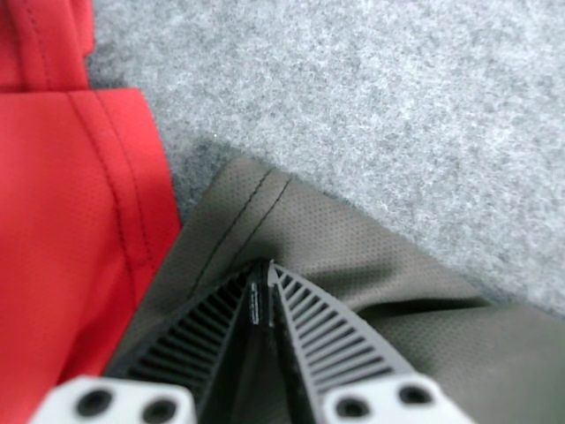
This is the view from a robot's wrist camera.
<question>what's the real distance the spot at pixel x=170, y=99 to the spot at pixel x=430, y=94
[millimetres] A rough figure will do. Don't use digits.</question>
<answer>Ninety-six millimetres.</answer>
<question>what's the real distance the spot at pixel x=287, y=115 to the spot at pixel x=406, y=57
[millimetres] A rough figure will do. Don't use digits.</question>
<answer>Forty-nine millimetres.</answer>
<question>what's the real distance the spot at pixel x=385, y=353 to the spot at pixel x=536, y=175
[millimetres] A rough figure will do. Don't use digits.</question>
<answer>One hundred twelve millimetres.</answer>
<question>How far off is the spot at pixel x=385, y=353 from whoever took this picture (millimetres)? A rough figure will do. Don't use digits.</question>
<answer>Eighty-seven millimetres.</answer>
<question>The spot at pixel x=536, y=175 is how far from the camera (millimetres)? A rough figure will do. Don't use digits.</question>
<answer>One hundred fifty-five millimetres.</answer>
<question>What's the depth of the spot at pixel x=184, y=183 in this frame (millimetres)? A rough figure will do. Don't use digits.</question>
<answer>One hundred forty-five millimetres.</answer>
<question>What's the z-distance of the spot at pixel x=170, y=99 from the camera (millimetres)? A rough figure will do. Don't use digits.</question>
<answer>One hundred forty-three millimetres.</answer>
